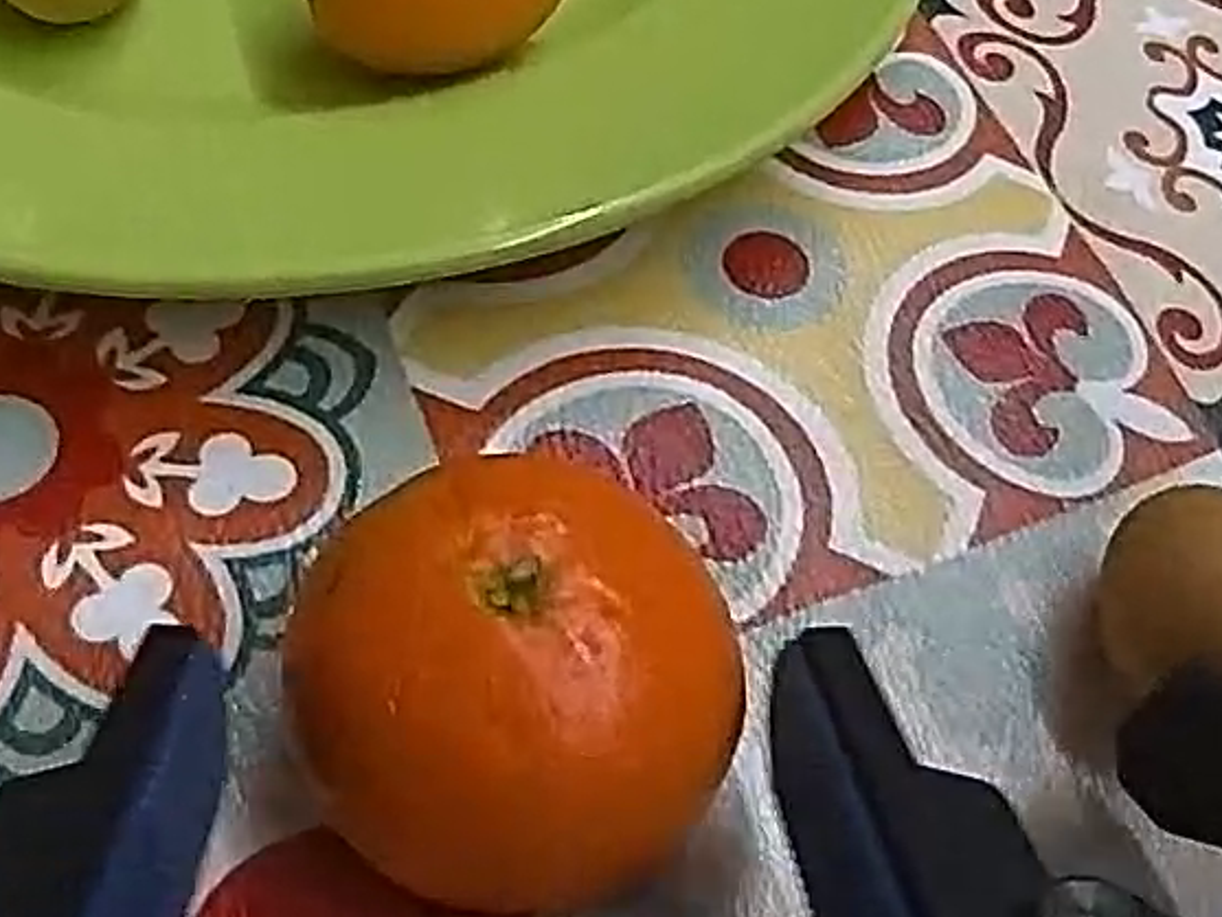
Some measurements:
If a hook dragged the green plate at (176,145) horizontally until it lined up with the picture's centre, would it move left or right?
Right
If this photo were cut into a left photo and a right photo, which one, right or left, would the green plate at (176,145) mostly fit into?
Left
